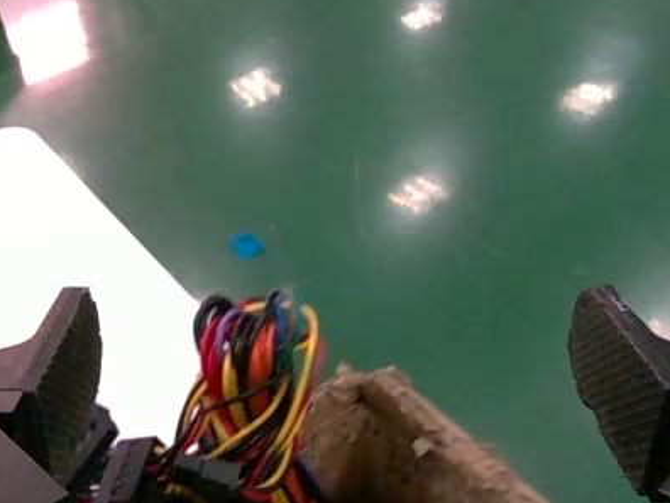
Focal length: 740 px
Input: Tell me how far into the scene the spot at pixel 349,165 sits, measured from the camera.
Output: 187 centimeters.
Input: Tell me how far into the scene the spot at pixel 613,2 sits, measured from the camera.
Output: 247 centimeters.
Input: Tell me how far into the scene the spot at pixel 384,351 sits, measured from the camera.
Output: 143 centimeters.
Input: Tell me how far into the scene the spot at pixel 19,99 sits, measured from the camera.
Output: 216 centimeters.
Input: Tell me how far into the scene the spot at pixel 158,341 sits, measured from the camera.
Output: 63 centimeters.
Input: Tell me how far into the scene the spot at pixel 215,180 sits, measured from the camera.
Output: 184 centimeters.
